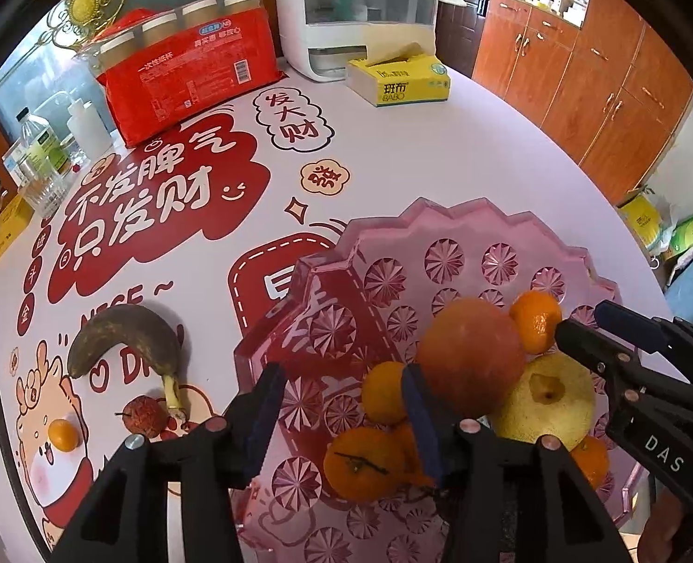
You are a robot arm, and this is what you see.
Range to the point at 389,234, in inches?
Approx. 6.2 inches
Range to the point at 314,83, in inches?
Approx. 15.6 inches
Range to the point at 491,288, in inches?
Approx. 7.1 inches
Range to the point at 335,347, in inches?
Approx. 6.0 inches
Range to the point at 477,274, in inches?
Approx. 7.0 inches
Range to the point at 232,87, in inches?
Approx. 14.0 inches
